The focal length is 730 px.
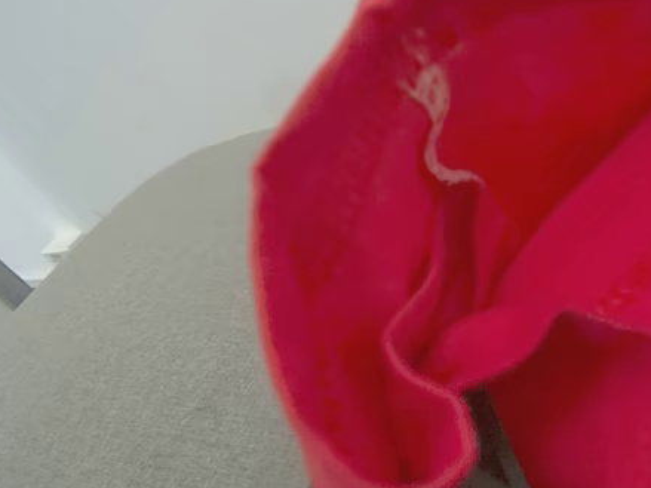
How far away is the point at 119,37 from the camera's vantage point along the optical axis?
2.793 ft

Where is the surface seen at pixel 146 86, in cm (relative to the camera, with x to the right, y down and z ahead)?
(-19.4, -17.0, 88.5)

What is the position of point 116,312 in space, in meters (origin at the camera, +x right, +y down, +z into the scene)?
(-0.125, 0.043, 0.467)

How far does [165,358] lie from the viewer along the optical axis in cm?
36.9

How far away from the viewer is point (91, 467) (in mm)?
331

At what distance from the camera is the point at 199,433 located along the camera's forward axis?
0.975 feet

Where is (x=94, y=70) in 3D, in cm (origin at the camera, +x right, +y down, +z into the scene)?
(-25.5, -19.2, 91.2)

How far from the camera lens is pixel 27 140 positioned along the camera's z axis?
42.93 inches

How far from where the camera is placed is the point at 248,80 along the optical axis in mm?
792

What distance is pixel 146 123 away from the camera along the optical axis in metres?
0.929

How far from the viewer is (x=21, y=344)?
53.1 cm

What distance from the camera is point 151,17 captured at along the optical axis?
808mm
